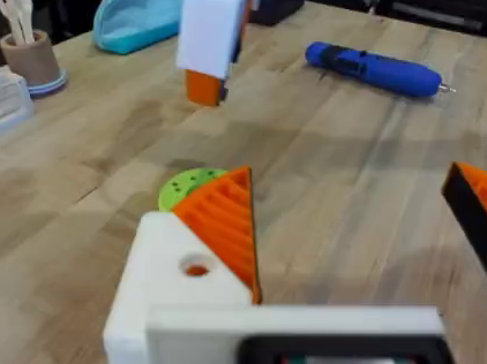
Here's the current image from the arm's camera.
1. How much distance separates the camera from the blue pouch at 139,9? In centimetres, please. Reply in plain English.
From the viewpoint of this photo, the blue pouch at 139,9 is 68.6 cm away.
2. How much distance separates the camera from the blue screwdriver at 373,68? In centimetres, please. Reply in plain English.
From the viewpoint of this photo, the blue screwdriver at 373,68 is 61.2 cm away.
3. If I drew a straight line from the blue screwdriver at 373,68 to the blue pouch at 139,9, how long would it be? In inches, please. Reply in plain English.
Measured point to point, the blue screwdriver at 373,68 and the blue pouch at 139,9 are 15.1 in apart.
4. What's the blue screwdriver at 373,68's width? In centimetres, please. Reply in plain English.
To fit around the blue screwdriver at 373,68, the fingers should spread 4.6 cm.
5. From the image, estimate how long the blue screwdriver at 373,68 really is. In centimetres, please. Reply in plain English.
Measured along its longest side, the blue screwdriver at 373,68 is about 23.1 cm.
